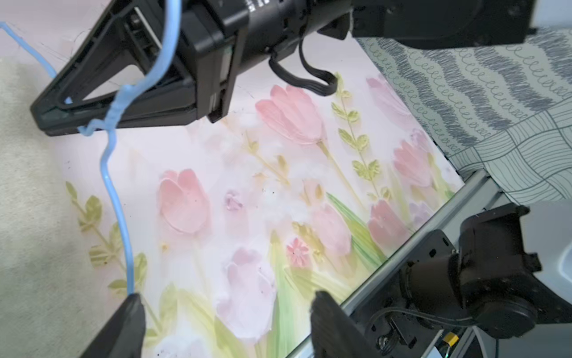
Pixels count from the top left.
- Estimate depth: point (x=375, y=193). (in centimetres)
- 45.9 centimetres
- What distance is point (x=274, y=220) from the camera at in centimetres?
- 35.7 centimetres
- Please tell me the depth of point (x=555, y=212) as seen from the camera. (in centimetres)
- 27.8 centimetres
- Which one is less deep in the scene, point (x=520, y=72) or point (x=295, y=264)?
- point (x=295, y=264)
- Give the depth of point (x=292, y=98) relative to the camera. (in centimetres)
- 45.3 centimetres
- Say whether point (x=296, y=185) is located less than 67 centimetres from the camera that shot this.
- yes
- Please compute the straight-line distance between point (x=555, y=212) and point (x=296, y=185). (in centimetres)
- 22.3 centimetres
